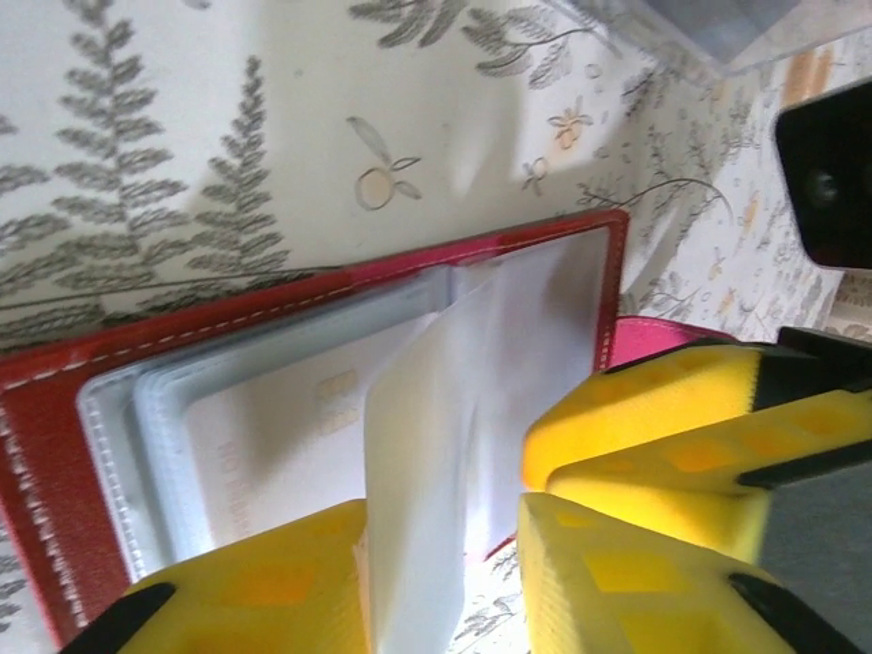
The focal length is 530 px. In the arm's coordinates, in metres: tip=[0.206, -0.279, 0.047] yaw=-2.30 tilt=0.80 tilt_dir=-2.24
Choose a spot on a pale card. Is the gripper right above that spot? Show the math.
Pale card: pixel (260, 442)
Going straight down, the gripper lands at: (374, 469)
Gap right in the picture ≈ -0.020 m
Gap up in the picture ≈ 0.015 m
Picture right, in the arm's axes = (cos(yaw), sin(yaw)) = (cos(-2.30), sin(-2.30)) = (-0.666, -0.746)
Picture up, in the arm's axes = (-sin(yaw), cos(yaw)) = (0.746, -0.666)
Move = gap right × picture right + gap up × picture up = -0.020 × (-0.666, -0.746) + 0.015 × (0.746, -0.666) = (0.025, 0.005) m
New position = tip + move = (0.206, -0.279) + (0.025, 0.005) = (0.231, -0.274) m
Distance to move = √(0.025² + 0.005²) = 0.025 m
Lined up (within 0.02 m)? 0.025 ≥ 0.02, so no
